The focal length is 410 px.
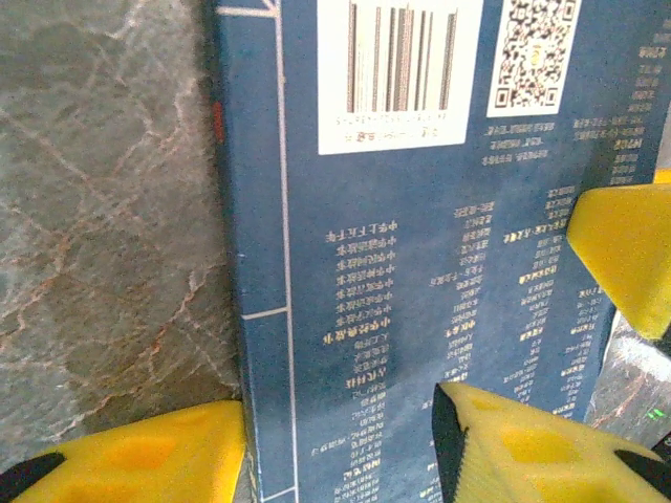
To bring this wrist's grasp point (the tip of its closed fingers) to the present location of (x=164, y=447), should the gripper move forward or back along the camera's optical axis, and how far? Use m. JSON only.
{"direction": "back", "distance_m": 0.023}

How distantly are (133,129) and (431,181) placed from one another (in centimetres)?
5.6

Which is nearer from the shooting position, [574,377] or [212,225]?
[212,225]

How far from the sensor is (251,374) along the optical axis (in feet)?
0.266

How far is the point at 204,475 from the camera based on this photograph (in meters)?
0.067

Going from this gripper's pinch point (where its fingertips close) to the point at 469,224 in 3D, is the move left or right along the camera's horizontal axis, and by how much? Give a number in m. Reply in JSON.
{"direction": "right", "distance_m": 0.031}

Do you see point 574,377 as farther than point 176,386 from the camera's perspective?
Yes

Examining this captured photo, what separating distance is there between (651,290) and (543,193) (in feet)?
0.106

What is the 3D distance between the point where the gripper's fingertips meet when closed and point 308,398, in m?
0.008

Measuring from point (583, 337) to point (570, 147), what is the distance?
7.2 cm

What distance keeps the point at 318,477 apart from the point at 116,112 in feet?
0.297

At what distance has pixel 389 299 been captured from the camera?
91 mm

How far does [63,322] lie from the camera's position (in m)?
0.068

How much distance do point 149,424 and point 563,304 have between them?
119mm

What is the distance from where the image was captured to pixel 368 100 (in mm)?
72

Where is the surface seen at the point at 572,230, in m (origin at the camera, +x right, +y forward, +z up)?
(0.067, 0.113, 0.006)

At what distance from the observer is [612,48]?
99mm

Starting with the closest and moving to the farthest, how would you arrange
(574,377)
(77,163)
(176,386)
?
(77,163) → (176,386) → (574,377)

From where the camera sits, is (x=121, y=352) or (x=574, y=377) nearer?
(x=121, y=352)

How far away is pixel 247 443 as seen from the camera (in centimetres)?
9.2

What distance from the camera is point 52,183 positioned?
2.39 inches

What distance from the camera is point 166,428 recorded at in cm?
7.2

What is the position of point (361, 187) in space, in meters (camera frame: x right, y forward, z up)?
(0.006, 0.078, 0.012)

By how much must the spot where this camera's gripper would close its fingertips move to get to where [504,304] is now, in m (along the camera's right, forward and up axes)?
(0.047, 0.019, 0.020)

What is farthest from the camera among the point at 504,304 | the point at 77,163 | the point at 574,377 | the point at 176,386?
the point at 574,377

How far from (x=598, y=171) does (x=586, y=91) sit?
0.024 meters

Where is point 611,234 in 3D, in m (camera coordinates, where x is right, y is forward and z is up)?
(0.069, 0.100, 0.004)
